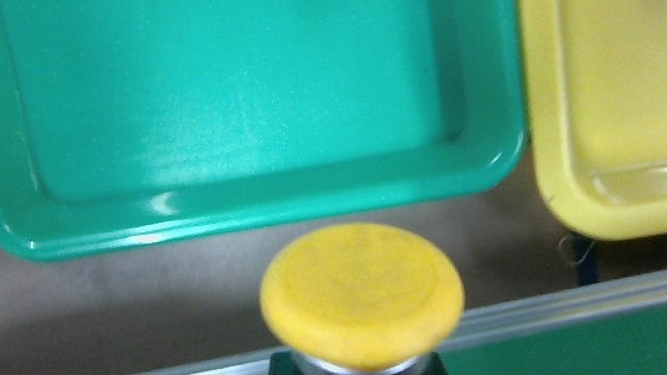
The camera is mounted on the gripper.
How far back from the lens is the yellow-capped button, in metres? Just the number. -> 0.129
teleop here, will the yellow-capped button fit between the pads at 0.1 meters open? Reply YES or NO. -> YES
